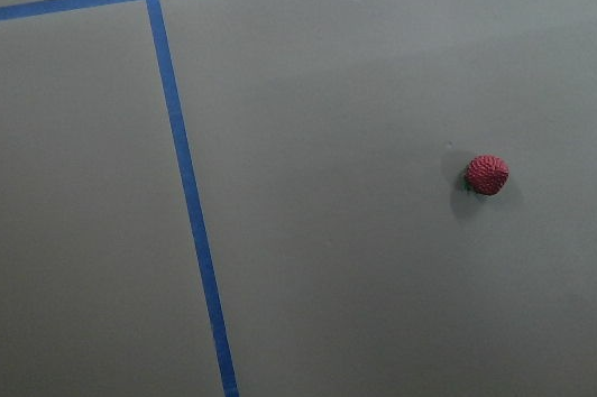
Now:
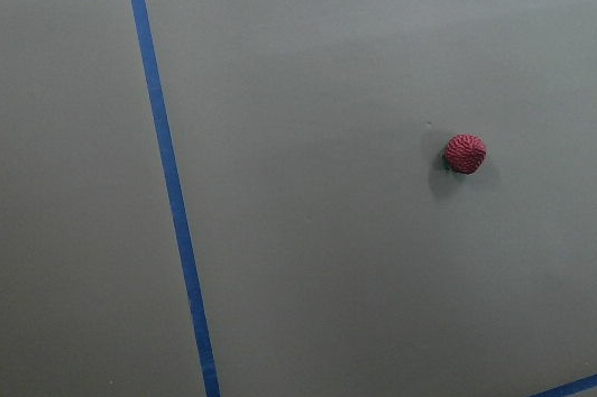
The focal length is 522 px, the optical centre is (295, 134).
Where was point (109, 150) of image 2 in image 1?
[130, 176]
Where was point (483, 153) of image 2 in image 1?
[505, 174]
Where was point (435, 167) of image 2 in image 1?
[457, 188]
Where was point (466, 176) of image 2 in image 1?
[488, 197]
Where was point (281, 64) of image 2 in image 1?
[300, 87]
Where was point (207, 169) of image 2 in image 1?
[227, 194]
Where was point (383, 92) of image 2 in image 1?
[403, 113]
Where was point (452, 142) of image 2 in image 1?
[474, 164]
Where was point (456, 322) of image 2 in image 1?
[479, 345]
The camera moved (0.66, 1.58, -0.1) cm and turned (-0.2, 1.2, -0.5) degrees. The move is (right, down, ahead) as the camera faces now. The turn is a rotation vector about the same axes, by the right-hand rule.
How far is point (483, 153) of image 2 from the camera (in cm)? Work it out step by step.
In image 1: (505, 174)
Lens distortion: small
Corrected for the turn = (505, 174) rotated by (0.2, -1.2, 0.5) degrees = (492, 174)
Disparity in y = 174 - 153 = 21 px
Pixels from centre = 174 - 134 = 40 px
Depth = (focal length * move down - pixels from centre * move ahead) / disparity = (522 * 1.58 - 40 * (-0.1)) / 21 = (824.76 - (-4)) / 21 = 828.76 / 21 = 39.5 cm
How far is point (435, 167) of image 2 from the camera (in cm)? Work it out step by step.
In image 1: (457, 188)
Lens distortion: small
Corrected for the turn = (457, 188) rotated by (0.2, -1.2, 0.5) degrees = (445, 187)
Disparity in y = 187 - 167 = 20 px
Pixels from centre = 187 - 134 = 53 px
Depth = (focal length * move down - pixels from centre * move ahead) / disparity = (522 * 1.58 - 53 * (-0.1)) / 20 = (824.76 - (-5.3)) / 20 = 830.06 / 20 = 41.5 cm
